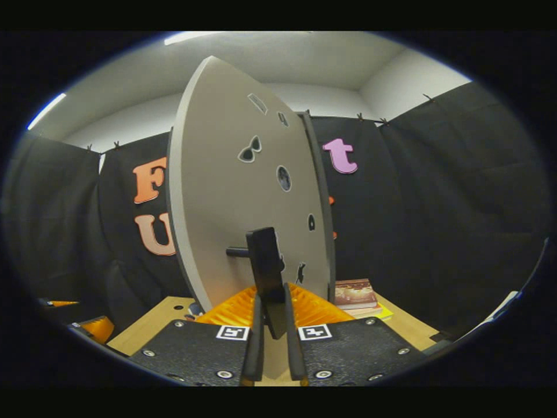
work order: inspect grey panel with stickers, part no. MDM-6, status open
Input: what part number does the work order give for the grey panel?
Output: MDM-6
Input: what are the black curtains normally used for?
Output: they're normally used to block light or cover what's behind them.
Input: I'm wondering how far the point at <208, 295> is from the point at <266, 273>. Measure in cm.
Output: 4.7
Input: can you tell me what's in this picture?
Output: a gripper is reaching toward a big grey panel with stickers on it, with black curtains and colorful letters behind.
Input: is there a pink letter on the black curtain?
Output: yes, there's a pink letter t on it.
